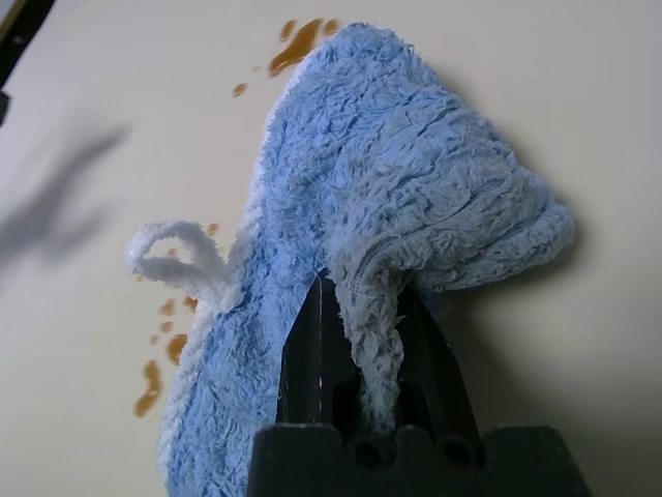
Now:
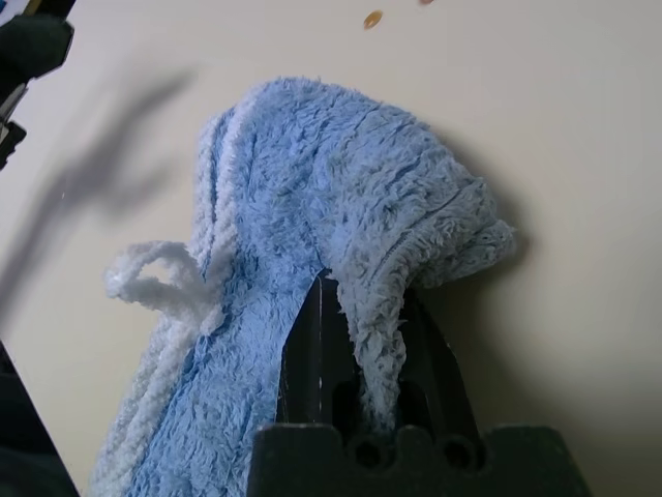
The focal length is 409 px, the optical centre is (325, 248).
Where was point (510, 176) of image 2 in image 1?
hidden
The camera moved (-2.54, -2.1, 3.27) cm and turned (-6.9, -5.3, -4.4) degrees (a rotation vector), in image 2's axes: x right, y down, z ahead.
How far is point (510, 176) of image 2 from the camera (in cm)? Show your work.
Match in image 1: hidden, so can't triangulate
Estimated depth ≈ 12.1 cm
